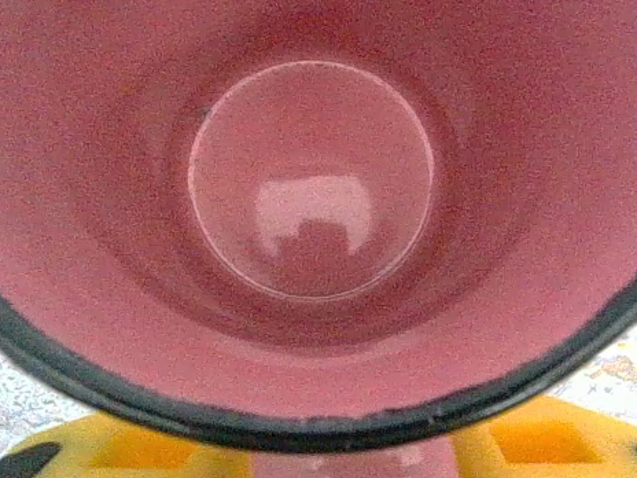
how far is the pink mug @ (x=312, y=176) in front of gripper along the direction its pointing
a) 2.9 centimetres
b) 12.5 centimetres
c) 6.1 centimetres
d) 1.4 centimetres
Answer: c)
Which direction and how far sideways to align the fingertips with the pink mug @ (x=312, y=176)?
Answer: 0.9 centimetres left
To get the pink mug @ (x=312, y=176) straight ahead of the gripper, up or down in its camera view?
a) up
b) down
Answer: a)
